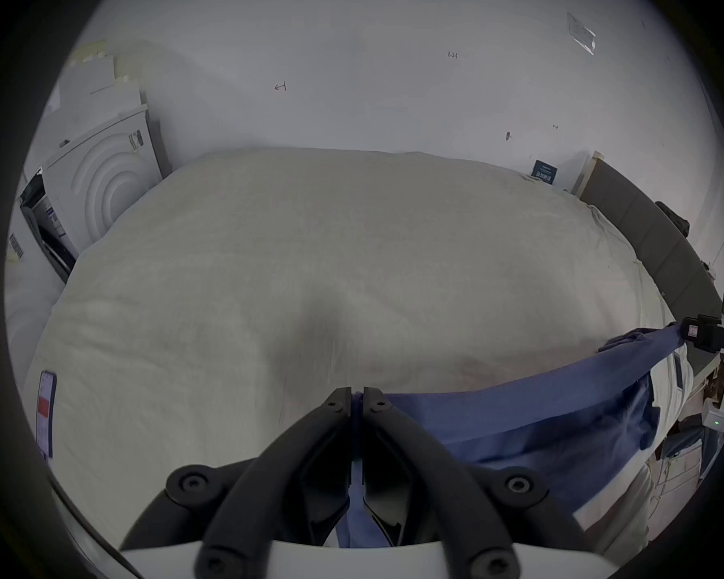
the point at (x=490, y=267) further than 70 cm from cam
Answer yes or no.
no

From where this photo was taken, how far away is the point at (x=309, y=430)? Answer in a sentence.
It's 7.1 cm away.

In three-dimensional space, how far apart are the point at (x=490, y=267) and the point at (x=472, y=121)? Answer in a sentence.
The distance is about 80.3 cm.

